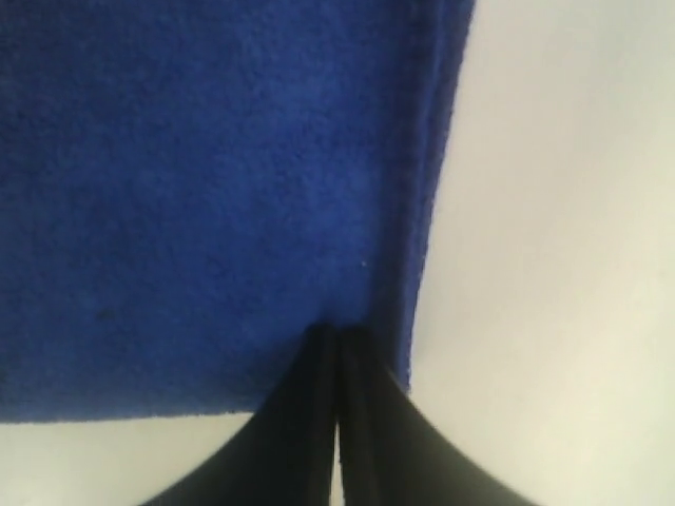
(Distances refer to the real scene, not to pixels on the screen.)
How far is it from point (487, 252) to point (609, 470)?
0.087 m

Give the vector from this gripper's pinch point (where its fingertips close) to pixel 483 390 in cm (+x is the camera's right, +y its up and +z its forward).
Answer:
(3.8, -0.9, 1.3)

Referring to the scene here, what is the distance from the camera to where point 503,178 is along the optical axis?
4.27 inches

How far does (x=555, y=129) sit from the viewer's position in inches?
4.13

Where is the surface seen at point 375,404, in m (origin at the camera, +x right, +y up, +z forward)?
(0.006, -0.028, 0.084)

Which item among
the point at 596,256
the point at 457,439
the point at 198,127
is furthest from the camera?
the point at 457,439

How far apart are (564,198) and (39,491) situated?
0.474ft

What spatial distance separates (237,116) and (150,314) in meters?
0.047

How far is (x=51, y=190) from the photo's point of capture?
0.098 m

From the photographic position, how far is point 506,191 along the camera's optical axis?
11.0 centimetres

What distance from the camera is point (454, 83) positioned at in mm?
99

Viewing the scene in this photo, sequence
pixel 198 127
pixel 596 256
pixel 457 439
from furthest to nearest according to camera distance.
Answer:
pixel 457 439
pixel 596 256
pixel 198 127

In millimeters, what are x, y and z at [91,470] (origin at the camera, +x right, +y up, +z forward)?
(-61, -59, 130)

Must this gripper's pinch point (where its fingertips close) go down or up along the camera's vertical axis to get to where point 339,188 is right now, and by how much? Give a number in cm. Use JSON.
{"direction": "up", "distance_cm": 4.1}

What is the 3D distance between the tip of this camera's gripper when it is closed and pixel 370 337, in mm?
11

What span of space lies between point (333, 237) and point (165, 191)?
35 mm

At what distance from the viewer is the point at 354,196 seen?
107 mm

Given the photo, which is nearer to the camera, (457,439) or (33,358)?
(33,358)

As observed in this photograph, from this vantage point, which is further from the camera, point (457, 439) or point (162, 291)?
point (457, 439)

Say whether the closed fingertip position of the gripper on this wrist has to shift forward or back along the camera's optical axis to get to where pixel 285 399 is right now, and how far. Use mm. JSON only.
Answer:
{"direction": "back", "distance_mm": 35}

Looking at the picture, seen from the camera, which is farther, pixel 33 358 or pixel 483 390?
pixel 483 390

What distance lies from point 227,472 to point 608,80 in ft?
0.315

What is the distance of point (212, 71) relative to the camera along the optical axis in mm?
93

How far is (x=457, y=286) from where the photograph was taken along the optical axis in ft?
0.390

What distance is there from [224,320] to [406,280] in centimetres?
4.1

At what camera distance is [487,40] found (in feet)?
0.316

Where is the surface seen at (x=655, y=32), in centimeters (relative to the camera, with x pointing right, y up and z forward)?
(6.0, 3.8, 9.9)
